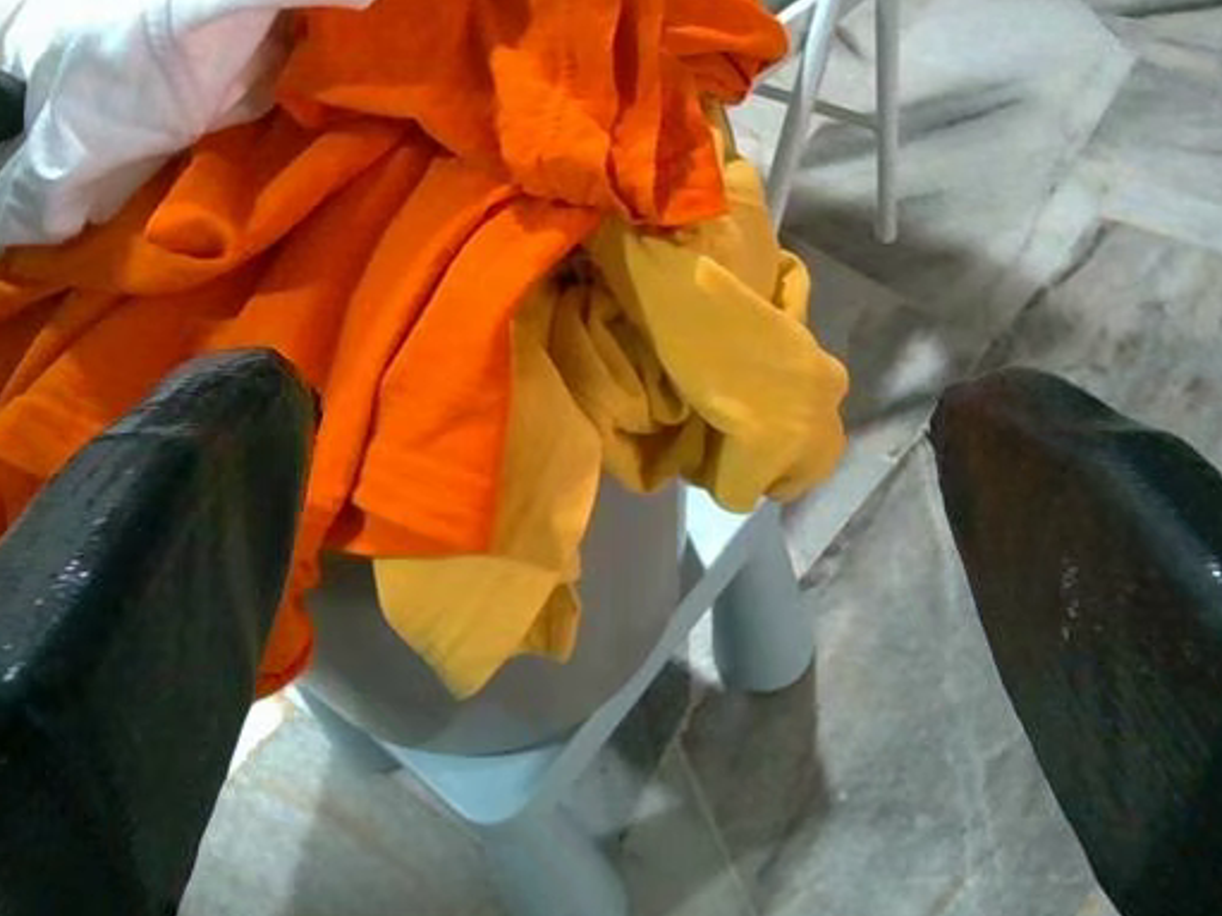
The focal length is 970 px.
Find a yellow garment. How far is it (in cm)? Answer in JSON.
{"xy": [673, 362], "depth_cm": 28.6}
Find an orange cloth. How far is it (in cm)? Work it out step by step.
Position in the image: (364, 230)
Edges: (186, 161), (492, 538)
Span in pixels = sqrt((492 - 186)^2 + (538 - 161)^2) = 486 px
Real span: about 13.9 cm
Distance from the camera = focal length * real span / span in pixels = 970 * 13.9 / 486 = 27.7 cm
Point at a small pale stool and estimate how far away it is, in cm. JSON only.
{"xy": [500, 754], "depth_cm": 53.8}
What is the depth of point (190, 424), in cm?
7.7
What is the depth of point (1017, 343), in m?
1.049
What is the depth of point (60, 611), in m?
0.059
